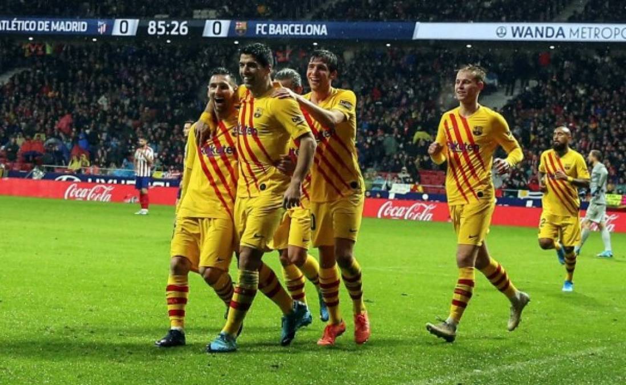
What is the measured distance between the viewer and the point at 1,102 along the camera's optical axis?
4472 centimetres

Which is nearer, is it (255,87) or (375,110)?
(255,87)

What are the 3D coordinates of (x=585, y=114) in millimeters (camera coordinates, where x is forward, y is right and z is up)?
(36031, 9498, 2719)

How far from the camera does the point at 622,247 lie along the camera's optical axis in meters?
22.3

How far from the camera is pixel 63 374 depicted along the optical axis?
22.2 feet

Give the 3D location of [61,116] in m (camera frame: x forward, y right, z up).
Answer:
(42.59, -10.36, 3.14)

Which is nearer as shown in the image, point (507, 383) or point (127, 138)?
point (507, 383)

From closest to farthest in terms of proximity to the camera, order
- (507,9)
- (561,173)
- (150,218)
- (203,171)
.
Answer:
(203,171) < (561,173) < (150,218) < (507,9)

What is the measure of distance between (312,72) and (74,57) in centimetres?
3918

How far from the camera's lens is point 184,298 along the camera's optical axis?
27.0 ft

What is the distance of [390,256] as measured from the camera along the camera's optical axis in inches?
699

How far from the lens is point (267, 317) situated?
9.97 m

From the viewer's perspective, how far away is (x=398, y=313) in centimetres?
1068

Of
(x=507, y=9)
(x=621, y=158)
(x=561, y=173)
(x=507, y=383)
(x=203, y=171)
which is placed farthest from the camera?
(x=507, y=9)

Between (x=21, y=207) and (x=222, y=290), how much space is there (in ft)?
67.3

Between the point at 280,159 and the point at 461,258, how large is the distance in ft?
7.38

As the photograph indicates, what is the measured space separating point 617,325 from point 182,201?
4.66 metres

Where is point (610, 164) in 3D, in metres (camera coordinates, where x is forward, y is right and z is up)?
(32.16, 9.24, 0.87)

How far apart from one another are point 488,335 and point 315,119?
8.86ft

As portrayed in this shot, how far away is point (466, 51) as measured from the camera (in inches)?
1582

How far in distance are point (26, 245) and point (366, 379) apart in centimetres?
1126

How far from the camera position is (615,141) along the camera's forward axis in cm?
3350

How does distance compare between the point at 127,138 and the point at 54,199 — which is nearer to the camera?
the point at 54,199
